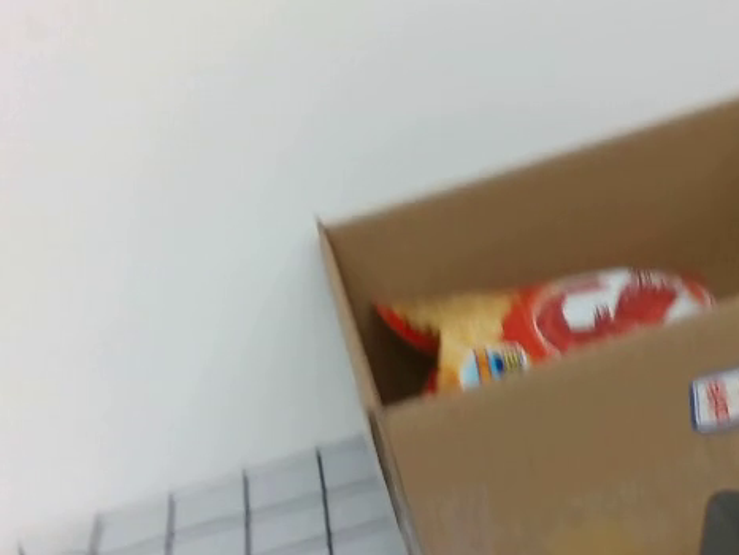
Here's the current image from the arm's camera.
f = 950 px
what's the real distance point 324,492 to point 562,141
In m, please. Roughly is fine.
About 0.27 m, straight-line.
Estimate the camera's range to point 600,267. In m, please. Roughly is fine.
Point 600,267 sits about 0.58 m away.
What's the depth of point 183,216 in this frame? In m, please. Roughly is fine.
It's 0.57 m away.
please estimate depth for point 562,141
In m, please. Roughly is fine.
Estimated at 0.58 m.
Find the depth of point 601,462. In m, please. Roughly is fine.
Close to 0.40 m.
